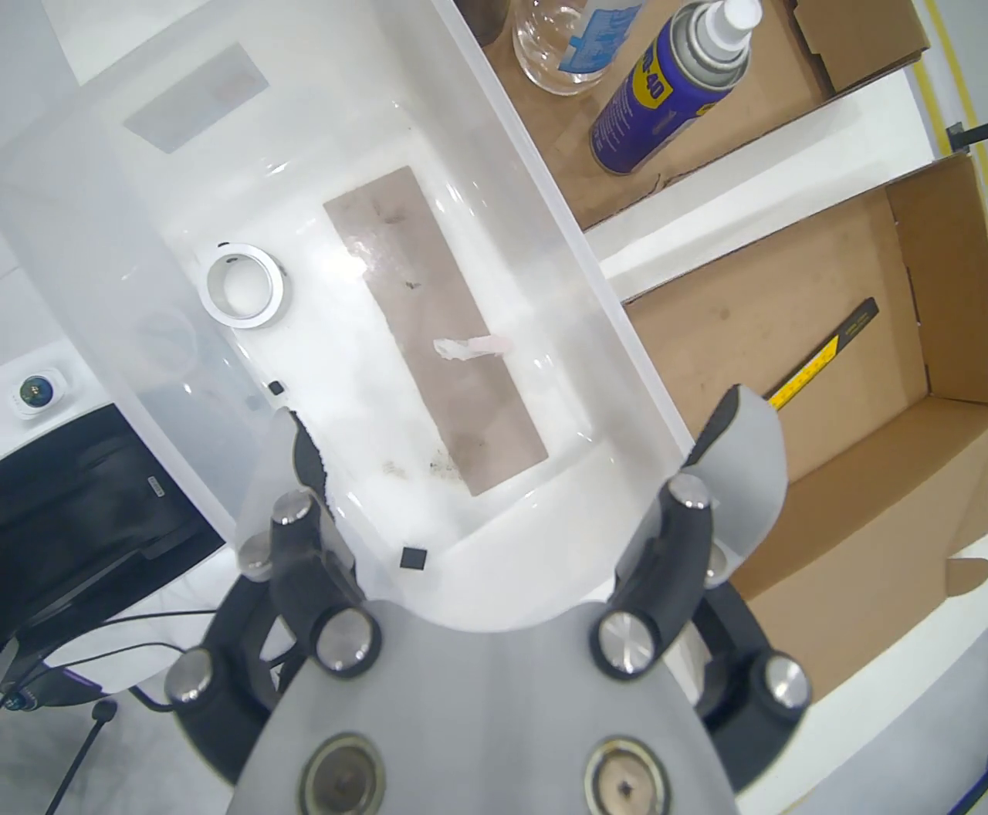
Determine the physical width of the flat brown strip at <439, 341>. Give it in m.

0.057 metres, roughly.

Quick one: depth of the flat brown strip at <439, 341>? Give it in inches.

9.7 inches or so.

